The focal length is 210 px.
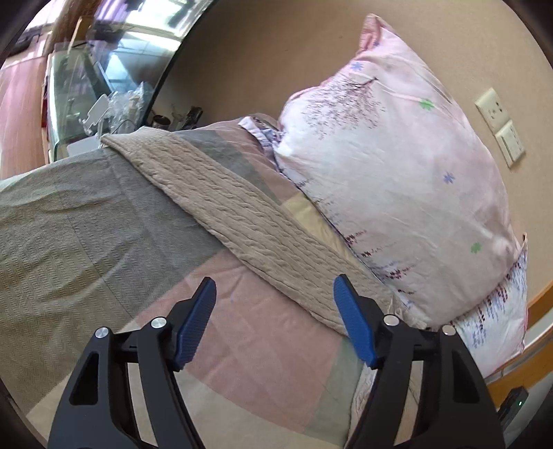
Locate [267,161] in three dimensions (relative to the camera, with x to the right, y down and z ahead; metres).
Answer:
(-0.012, -0.102, 0.333)

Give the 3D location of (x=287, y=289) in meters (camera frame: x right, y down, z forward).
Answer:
(0.012, 0.064, 0.205)

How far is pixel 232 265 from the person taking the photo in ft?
0.614

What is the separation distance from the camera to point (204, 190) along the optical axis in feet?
0.688

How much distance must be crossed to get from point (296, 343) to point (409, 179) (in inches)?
10.02

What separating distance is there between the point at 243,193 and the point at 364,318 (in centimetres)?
19.4

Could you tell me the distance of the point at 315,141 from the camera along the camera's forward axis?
301 mm

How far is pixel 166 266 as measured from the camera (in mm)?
145

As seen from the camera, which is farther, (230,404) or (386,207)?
(386,207)

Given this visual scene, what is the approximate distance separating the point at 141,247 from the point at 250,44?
21.76 inches

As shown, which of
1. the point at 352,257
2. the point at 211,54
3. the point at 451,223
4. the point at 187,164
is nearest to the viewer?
the point at 187,164

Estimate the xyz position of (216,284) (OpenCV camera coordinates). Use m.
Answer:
(-0.048, 0.049, 0.166)

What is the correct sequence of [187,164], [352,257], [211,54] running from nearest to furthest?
[187,164] < [352,257] < [211,54]

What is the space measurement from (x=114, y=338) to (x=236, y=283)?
0.123 metres

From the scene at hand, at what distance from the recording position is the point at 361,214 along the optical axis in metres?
0.301

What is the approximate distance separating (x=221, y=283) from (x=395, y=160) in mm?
270

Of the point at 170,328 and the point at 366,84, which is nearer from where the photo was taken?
the point at 170,328

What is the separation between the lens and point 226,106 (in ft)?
1.686

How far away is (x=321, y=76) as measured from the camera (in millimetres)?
404

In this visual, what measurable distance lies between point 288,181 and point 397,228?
18.7 cm

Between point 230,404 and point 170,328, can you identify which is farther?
point 230,404

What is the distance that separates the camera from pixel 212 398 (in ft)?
0.348

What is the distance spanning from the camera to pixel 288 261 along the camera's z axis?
0.749 ft
